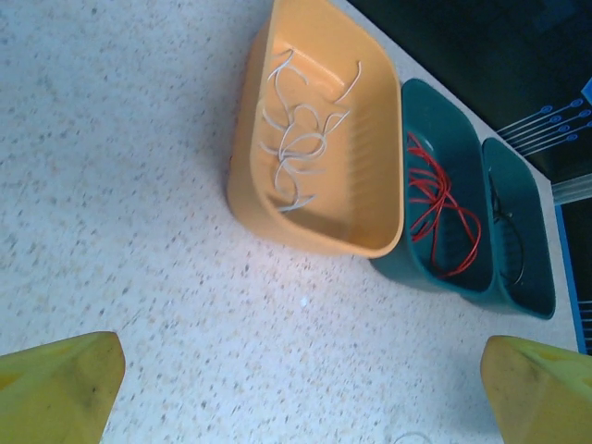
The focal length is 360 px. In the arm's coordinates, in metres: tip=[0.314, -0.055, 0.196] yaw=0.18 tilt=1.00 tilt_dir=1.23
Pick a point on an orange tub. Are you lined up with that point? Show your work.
Orange tub: at (370, 185)
Where the gripper would land if lowered vertically: (127, 351)
Offset right in the image ~ 0.202 m
Offset up in the image ~ 0.162 m
Image right, in the arm's axes = (cos(yaw), sin(yaw)) = (cos(0.18), sin(0.18)) = (0.984, 0.179)
Image up, in the arm's axes = (-sin(yaw), cos(yaw)) = (-0.179, 0.984)
Move = offset right * image right + offset up * image up = 0.202 * (0.984, 0.179) + 0.162 * (-0.179, 0.984) = (0.170, 0.196) m
Target = tip + move = (0.314, -0.055) + (0.170, 0.196) = (0.484, 0.141) m
Distance to move = sqrt(0.170**2 + 0.196**2) = 0.259 m
Lined up (within 0.02 m)? 0.259 >= 0.02, so no
